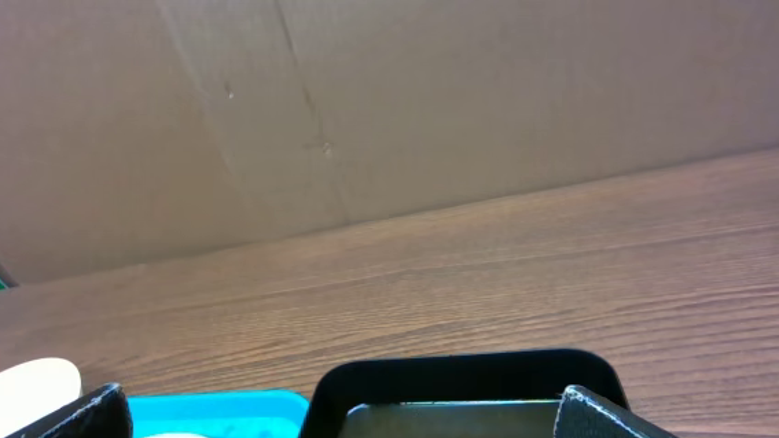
### In the image, does the black tray located at 456,378 appear to the left of the gripper?
no

### Tell me whether the black tray located at 456,378 is left or right of the turquoise tray located at 221,409 in the image.
right

